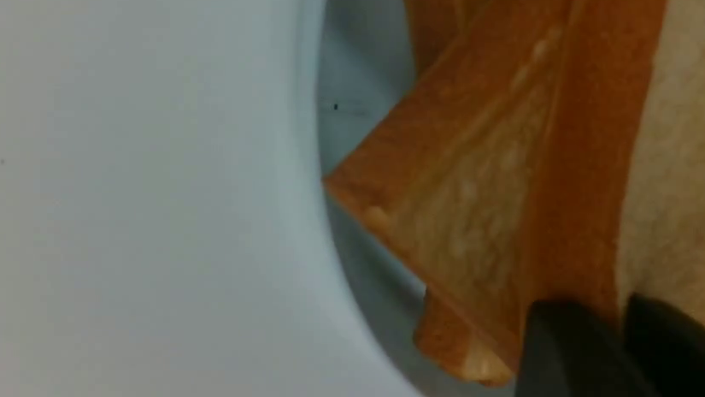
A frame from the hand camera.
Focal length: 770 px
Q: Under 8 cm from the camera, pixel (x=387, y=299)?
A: no
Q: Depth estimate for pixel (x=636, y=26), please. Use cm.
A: 10.9 cm from the camera.
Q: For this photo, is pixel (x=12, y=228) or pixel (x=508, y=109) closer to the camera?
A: pixel (x=508, y=109)
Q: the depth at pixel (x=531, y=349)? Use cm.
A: Somewhere near 11.5 cm.
